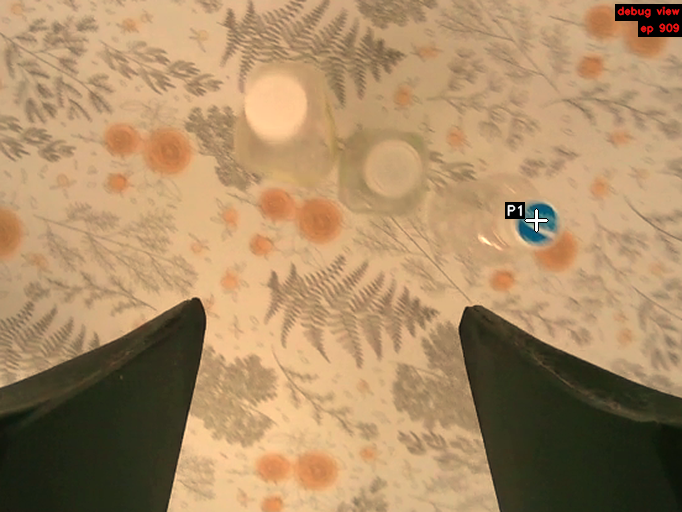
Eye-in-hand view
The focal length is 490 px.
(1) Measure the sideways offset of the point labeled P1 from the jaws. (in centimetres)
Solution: right: 11.5
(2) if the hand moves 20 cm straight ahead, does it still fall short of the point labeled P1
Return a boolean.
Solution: false
